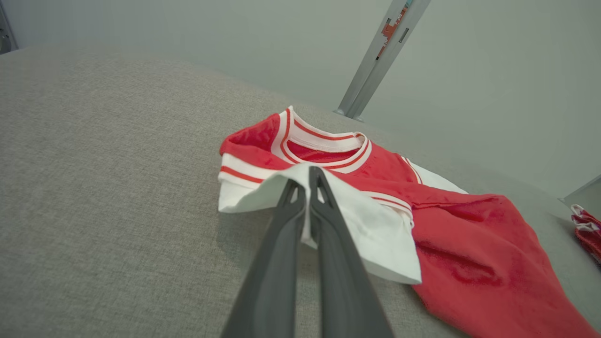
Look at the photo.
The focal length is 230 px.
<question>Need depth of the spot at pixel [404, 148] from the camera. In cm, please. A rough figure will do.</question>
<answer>Approx. 38 cm.</answer>
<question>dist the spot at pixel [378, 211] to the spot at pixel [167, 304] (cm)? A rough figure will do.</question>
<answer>Approx. 14 cm.</answer>
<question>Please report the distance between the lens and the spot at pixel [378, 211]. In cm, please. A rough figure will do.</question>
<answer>Approx. 14 cm.</answer>
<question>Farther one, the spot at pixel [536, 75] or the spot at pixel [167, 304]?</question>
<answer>The spot at pixel [536, 75].</answer>
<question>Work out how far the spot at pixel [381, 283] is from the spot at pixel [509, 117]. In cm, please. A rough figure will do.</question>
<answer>Approx. 80 cm.</answer>
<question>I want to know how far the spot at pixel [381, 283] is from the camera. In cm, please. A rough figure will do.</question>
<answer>Approx. 18 cm.</answer>
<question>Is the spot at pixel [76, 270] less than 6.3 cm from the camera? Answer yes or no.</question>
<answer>No.</answer>
